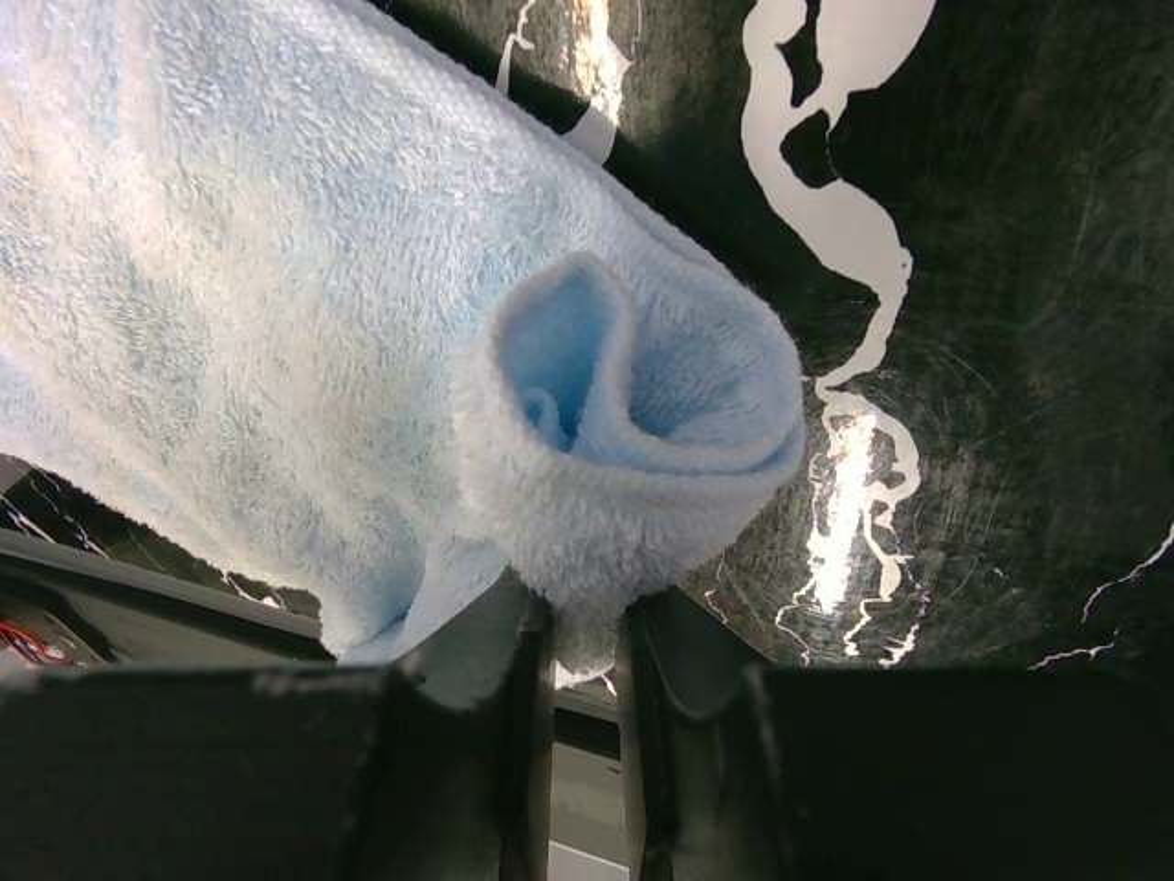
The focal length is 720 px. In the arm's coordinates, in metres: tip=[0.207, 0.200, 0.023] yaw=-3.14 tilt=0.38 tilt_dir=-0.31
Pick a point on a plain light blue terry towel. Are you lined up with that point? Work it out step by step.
Plain light blue terry towel: at (336, 322)
Spot straight below the gripper: (595, 523)
Gap right in the picture ≈ -0.051 m
Gap up in the picture ≈ 0.040 m
Picture right, in the arm's axes = (cos(yaw), sin(yaw)) = (cos(-3.14), sin(-3.14)) = (-1.000, -0.002)
Picture up, in the arm's axes = (-sin(yaw), cos(yaw)) = (0.002, -1.000)
Move = gap right · picture right + gap up · picture up = -0.051 · (-1.000, -0.002) + 0.040 · (0.002, -1.000) = (0.051, -0.040) m
Goal = tip + move = (0.207, 0.200) + (0.051, -0.040) = (0.258, 0.160) m
Length of the move = √(0.051² + (-0.040)²) = 0.065 m
Lined up (within 0.02 m)? 0.065 ≥ 0.02, so no
